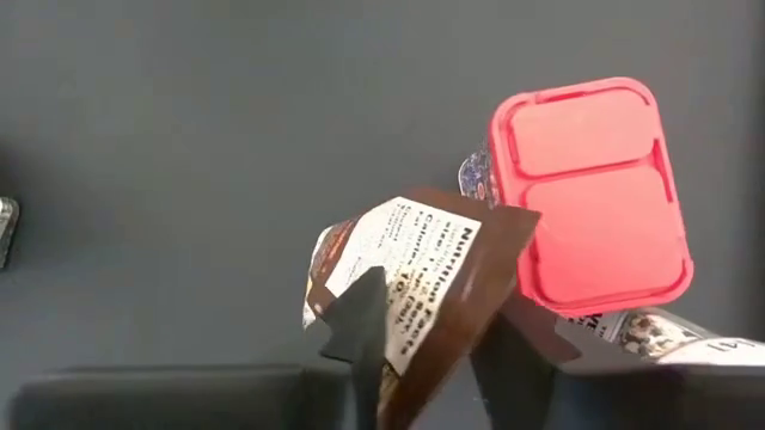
[request] I need the distance from the fingertips to the brown packet at (445, 243). [cm] Number only.
[reply] 2.3
